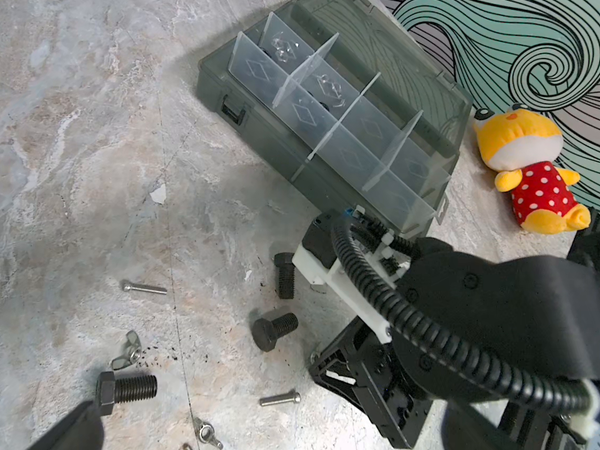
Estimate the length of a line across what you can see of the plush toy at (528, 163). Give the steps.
True size ≈ 17.5 cm
Endpoints: (508, 112), (557, 232)
Size in pixels = √((557 - 508)² + (232 - 112)²) = 130 px
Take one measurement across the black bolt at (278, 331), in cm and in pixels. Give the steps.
True size ≈ 4.0 cm
Endpoints: (253, 336), (295, 329)
Size in pixels = √((295 - 253)² + (336 - 329)²) = 43 px
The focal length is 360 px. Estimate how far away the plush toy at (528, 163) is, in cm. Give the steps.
Depth = focal length × true size / size in pixels = 360 × 17.5 / 130 = 48.5 cm
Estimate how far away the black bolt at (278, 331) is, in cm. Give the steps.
Depth = focal length × true size / size in pixels = 360 × 4.0 / 43 = 33.5 cm
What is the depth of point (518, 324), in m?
0.13
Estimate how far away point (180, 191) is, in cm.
35.4
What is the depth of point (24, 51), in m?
0.35
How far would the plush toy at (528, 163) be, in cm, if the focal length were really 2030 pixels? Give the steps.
Depth = focal length × true size / size in pixels = 2030 × 17.5 / 130 = 273.3 cm
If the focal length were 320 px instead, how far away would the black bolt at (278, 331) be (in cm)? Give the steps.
Depth = focal length × true size / size in pixels = 320 × 4.0 / 43 = 29.8 cm
